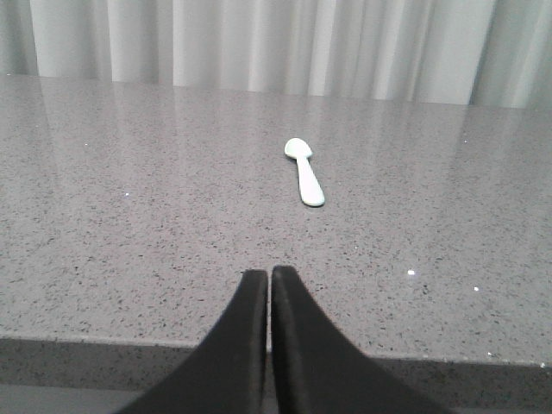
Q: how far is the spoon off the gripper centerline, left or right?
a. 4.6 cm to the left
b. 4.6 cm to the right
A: b. 4.6 cm to the right
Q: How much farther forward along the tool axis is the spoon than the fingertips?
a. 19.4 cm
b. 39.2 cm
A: b. 39.2 cm
